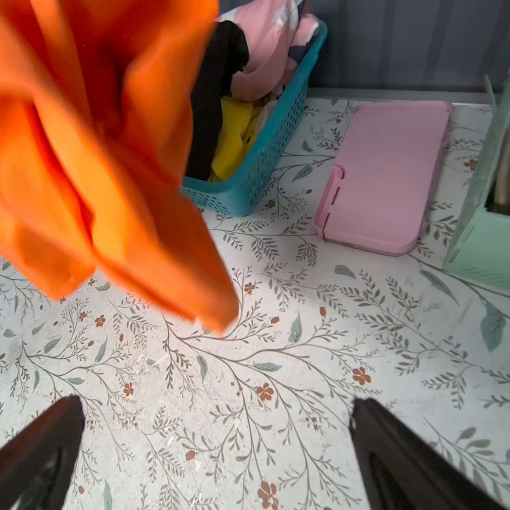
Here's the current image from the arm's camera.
The lateral offset of the pink tray seen at (380,188) from the gripper fingertips is 0.174 m right.
The Euclidean distance from the gripper fingertips to the pink cloth seen at (275,27) is 0.331 m.
According to the wrist camera, the pink tray seen at (380,188) sits relative to the claw's center line at 0.004 m up.
The sideways correction needed to align the end effector with the teal basket seen at (230,197) is 0.008 m right.
Projected onto the approach axis, the distance from the fingertips to the pink tray seen at (380,188) comes to 0.249 m.
Looking down the gripper's axis, the fingertips are behind the teal basket seen at (230,197) by 0.239 m.
